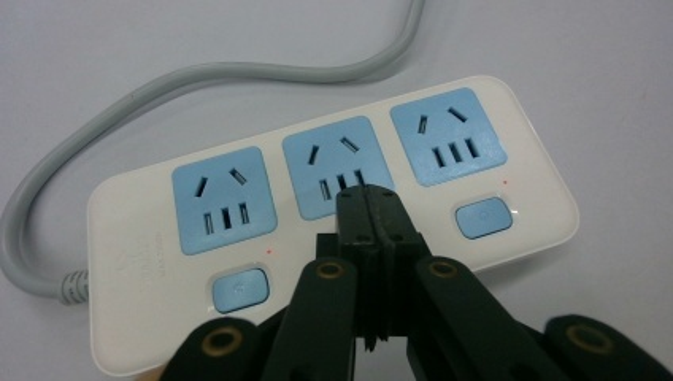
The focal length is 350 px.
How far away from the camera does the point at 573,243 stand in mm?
141

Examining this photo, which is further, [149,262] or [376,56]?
[376,56]

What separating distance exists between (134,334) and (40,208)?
9.4cm

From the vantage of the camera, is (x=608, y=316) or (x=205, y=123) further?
(x=205, y=123)

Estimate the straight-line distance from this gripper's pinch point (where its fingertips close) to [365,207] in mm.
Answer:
24

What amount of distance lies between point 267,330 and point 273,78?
0.139 metres

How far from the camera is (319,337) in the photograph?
0.175 ft

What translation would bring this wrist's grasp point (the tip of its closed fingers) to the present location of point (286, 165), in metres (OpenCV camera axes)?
(-0.028, -0.017, 0.012)

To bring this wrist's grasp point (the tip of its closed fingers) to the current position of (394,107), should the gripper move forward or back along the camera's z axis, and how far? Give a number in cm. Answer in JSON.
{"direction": "forward", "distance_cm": 1.8}

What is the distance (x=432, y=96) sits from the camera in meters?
0.133

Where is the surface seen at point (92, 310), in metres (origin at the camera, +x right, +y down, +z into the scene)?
(-0.080, 0.039, 0.112)

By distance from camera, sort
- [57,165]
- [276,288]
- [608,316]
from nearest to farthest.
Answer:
1. [276,288]
2. [608,316]
3. [57,165]

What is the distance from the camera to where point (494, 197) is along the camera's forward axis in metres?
0.118

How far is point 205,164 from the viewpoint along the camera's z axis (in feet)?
0.419

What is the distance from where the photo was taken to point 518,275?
0.451 feet

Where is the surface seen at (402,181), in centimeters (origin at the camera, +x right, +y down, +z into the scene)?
(2.3, -0.3, 12.1)

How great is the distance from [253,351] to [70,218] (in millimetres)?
148

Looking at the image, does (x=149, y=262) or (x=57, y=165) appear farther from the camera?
(x=57, y=165)

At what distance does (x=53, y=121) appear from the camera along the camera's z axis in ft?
0.572

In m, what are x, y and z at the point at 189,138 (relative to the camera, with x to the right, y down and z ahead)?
(-0.071, -0.025, 0.166)

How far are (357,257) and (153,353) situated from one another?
0.078m

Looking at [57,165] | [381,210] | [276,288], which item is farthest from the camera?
[57,165]

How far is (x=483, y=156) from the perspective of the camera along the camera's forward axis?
0.123 meters

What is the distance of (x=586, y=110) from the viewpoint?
163 mm

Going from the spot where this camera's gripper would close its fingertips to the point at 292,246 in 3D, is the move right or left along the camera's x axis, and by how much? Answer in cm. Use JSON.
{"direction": "left", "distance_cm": 2.4}

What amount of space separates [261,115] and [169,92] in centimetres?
5.2

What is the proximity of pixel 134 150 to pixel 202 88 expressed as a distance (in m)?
0.045
